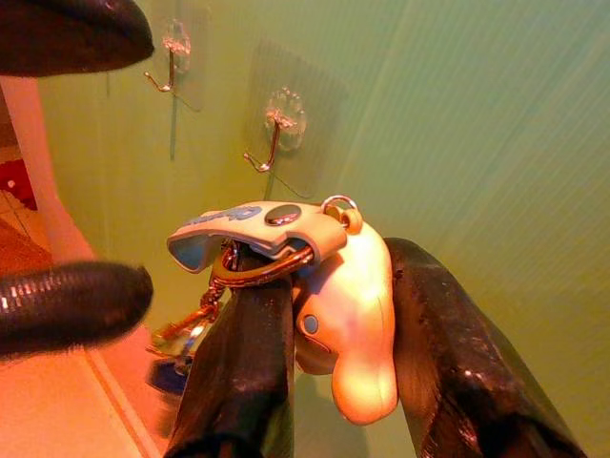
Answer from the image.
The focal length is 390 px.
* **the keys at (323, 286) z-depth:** 3.1 inches
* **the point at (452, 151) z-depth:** 4.9 inches
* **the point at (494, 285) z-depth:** 5.0 inches
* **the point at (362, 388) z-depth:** 2.9 inches
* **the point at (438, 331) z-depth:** 2.5 inches
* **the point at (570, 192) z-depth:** 4.1 inches
